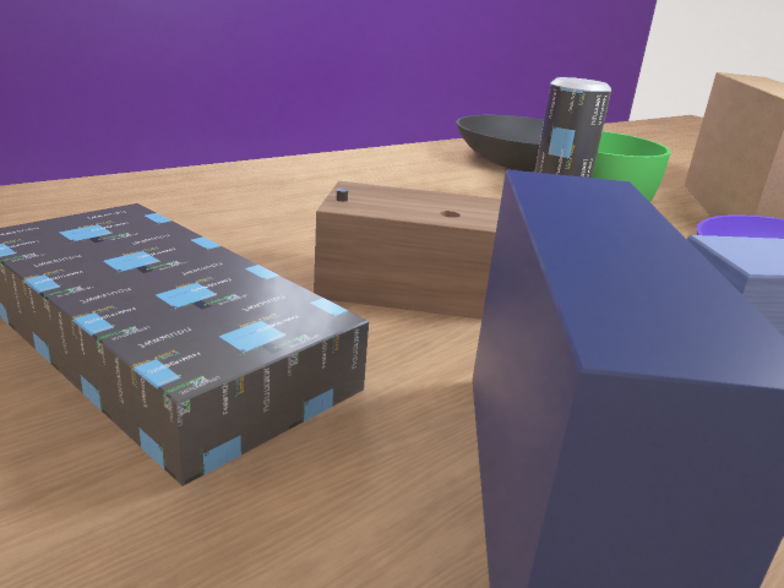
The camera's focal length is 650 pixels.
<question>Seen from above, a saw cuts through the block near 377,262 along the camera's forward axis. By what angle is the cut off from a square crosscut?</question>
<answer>7 degrees</answer>
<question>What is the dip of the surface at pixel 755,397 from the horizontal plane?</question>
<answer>89 degrees</answer>
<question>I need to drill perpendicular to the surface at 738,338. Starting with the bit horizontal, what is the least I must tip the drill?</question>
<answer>90 degrees</answer>
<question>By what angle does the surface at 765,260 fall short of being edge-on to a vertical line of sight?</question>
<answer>90 degrees</answer>
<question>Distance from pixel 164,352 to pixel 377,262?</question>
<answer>17 centimeters</answer>
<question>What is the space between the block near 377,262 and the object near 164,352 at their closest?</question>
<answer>5 centimeters</answer>
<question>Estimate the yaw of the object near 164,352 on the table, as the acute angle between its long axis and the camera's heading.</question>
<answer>50 degrees</answer>
